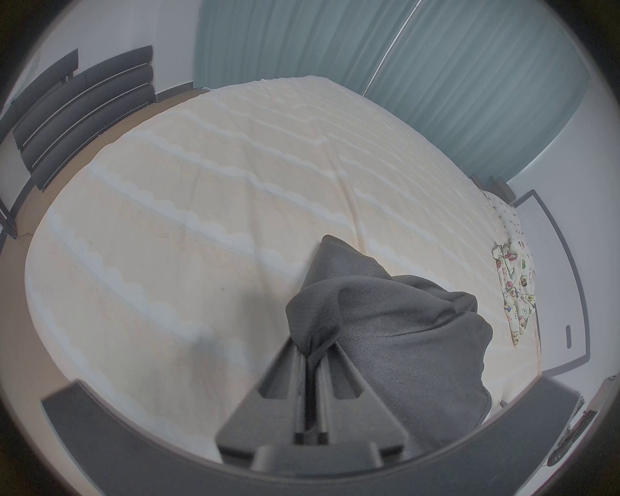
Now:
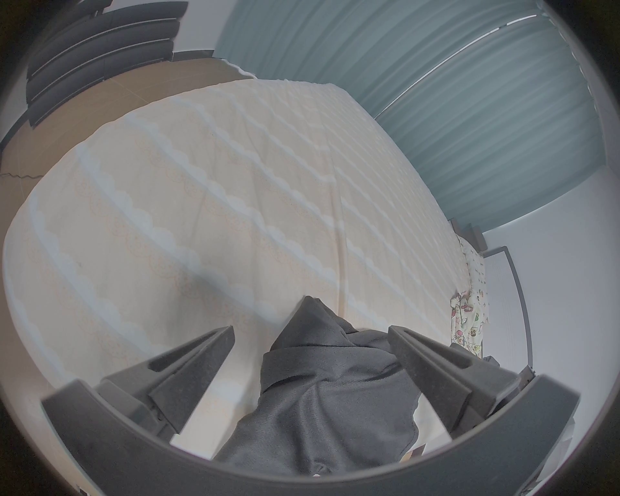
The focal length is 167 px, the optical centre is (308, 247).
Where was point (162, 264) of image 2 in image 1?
[162, 227]
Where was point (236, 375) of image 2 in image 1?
[241, 331]
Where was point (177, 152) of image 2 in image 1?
[172, 146]
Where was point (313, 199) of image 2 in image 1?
[308, 158]
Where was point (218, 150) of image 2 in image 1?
[208, 138]
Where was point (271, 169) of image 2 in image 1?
[260, 142]
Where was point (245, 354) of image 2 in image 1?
[250, 305]
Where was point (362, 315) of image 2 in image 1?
[392, 262]
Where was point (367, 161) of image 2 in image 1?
[361, 126]
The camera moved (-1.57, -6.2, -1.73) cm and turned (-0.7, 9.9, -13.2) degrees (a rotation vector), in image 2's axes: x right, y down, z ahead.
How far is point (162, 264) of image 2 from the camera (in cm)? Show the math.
Match in image 1: (162, 227)
Lens distortion: too large to triangulate
Depth by eye ≈ 10.7 cm
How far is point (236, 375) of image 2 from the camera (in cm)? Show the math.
Match in image 1: (241, 331)
Lens distortion: too large to triangulate
Depth by eye ≈ 11.0 cm
